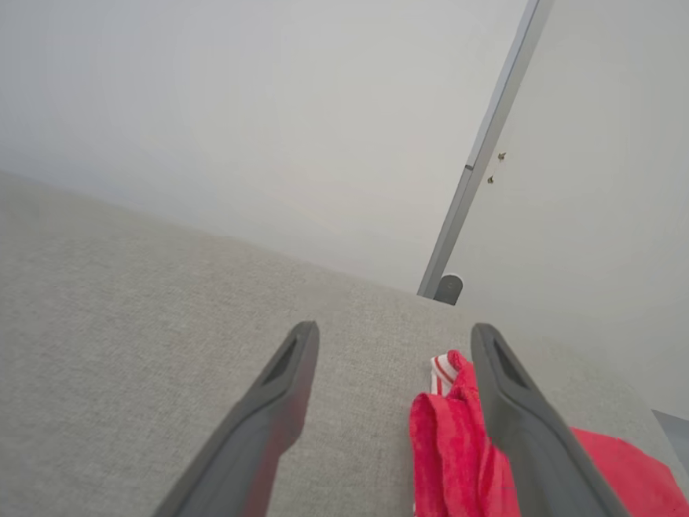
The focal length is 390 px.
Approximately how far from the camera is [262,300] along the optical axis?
34.3 centimetres

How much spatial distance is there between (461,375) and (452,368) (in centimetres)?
1.9

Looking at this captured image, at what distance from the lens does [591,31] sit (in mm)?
481

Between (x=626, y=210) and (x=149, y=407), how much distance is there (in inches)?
27.75

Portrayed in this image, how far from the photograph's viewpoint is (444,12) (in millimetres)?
451

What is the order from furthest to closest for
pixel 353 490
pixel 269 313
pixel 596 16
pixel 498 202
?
pixel 498 202, pixel 596 16, pixel 269 313, pixel 353 490

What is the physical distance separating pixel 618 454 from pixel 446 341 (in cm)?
15.6

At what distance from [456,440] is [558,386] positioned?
0.622 feet

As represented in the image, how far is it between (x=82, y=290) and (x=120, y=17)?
44.2 cm

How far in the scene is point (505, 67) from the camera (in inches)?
18.71

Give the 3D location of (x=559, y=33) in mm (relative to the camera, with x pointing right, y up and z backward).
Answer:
(289, 304, -491)

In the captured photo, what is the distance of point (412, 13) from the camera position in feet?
1.505

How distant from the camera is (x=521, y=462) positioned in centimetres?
7.1

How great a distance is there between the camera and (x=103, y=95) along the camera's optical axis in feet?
2.033

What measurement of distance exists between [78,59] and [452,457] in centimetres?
71.6

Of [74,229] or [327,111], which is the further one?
[327,111]

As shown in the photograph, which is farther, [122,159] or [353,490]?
[122,159]

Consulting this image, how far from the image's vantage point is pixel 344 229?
0.639 metres

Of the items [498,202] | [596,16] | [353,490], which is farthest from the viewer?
[498,202]

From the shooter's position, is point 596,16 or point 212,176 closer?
point 596,16

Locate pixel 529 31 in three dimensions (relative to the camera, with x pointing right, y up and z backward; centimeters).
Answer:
(22.3, 27.5, -44.7)

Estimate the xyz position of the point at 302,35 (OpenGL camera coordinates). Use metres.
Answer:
(-0.053, 0.285, -0.507)

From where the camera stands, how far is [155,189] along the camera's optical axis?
67.9 cm
